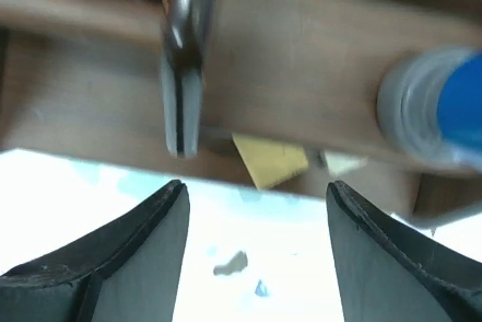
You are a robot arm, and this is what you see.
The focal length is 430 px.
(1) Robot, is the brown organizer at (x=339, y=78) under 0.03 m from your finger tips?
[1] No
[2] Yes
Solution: 1
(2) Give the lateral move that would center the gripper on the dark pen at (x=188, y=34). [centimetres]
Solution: 1.0 cm to the left
